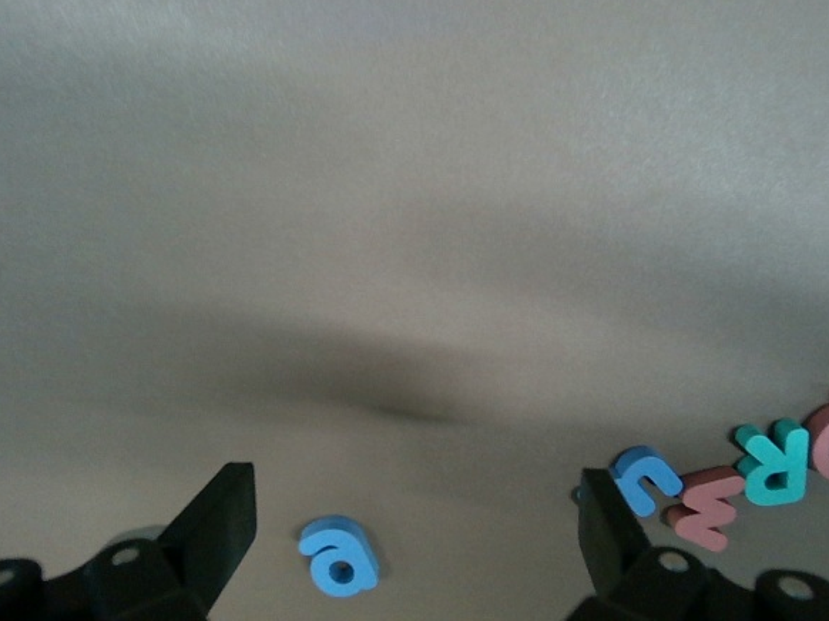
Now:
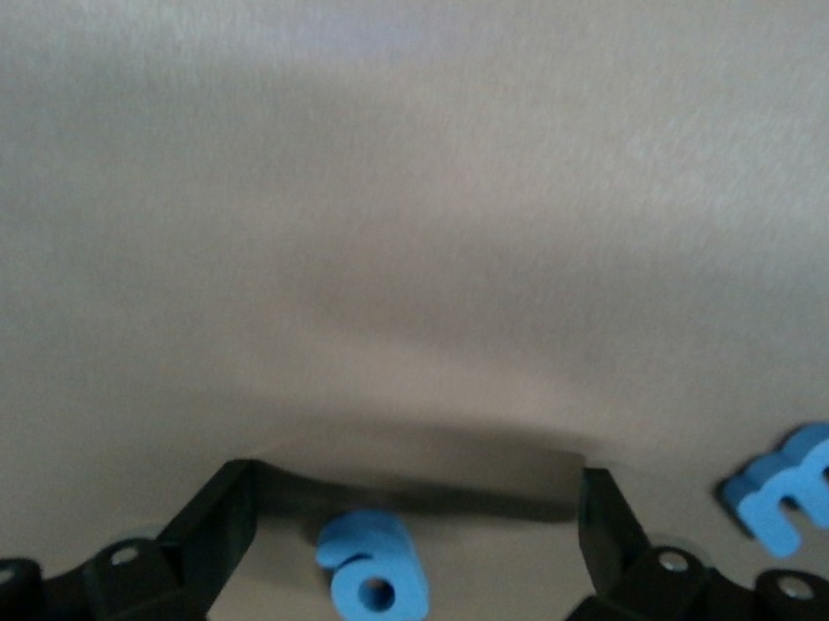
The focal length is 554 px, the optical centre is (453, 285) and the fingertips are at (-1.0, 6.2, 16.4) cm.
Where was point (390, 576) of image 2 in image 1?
[350, 560]
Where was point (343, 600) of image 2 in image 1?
[319, 575]
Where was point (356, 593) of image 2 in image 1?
[327, 570]
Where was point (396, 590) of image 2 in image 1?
[355, 569]
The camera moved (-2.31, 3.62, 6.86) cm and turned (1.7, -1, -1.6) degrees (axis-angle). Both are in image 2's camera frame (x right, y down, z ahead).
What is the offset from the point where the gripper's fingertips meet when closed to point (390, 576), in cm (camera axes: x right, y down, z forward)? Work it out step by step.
Same point in image 1: (350, 560)
Lens distortion: small
Corrected for the turn = (350, 560) rotated by (-1.7, 1, 1.6) degrees = (351, 577)
Disparity in x = 351 - 390 = -39 px
Pixels from centre = 351 - 453 = -102 px
Depth = (focal length * move right - pixels from centre * move ahead) / disparity = (554 * (-2.31) - (-102) * 6.86) / (-39) = (-1279.74 - (-699.72)) / (-39) = -580.02 / (-39) = 14.9 cm
Right of the camera = (x - centre x) * depth / focal length = (390 - 453) * 14.9 / 554 = -1.7 cm
Down from the camera = (y - centre y) * depth / focal length = (576 - 285) * 14.9 / 554 = 7.8 cm
From the fingertips = (right, down, depth) - fingertips = (-1.7, 7.8, 14.9) - (-1.0, 6.2, 16.4) = (-0.7, 1.6, -1.5) cm
Would closing now pinch that exact spot? maybe
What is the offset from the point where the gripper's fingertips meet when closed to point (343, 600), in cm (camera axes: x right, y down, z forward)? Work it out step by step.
Same point in image 1: (319, 575)
Lens distortion: small
Corrected for the turn = (319, 575) rotated by (-1.7, 1, 1.6) degrees = (319, 591)
Disparity in x = 319 - 343 = -24 px
Pixels from centre = 319 - 453 = -134 px
Depth = (focal length * move right - pixels from centre * move ahead) / disparity = (554 * (-2.31) - (-134) * 6.86) / (-24) = (-1279.74 - (-919.24)) / (-24) = -360.5 / (-24) = 15.0 cm
Right of the camera = (x - centre x) * depth / focal length = (343 - 453) * 15.0 / 554 = -3.0 cm
Down from the camera = (y - centre y) * depth / focal length = (600 - 285) * 15.0 / 554 = 8.5 cm
From the fingertips = (right, down, depth) - fingertips = (-3.0, 8.5, 15.0) - (-1.0, 6.2, 16.4) = (-2.0, 2.3, -1.4) cm
Would closing now pinch that exact spot? no
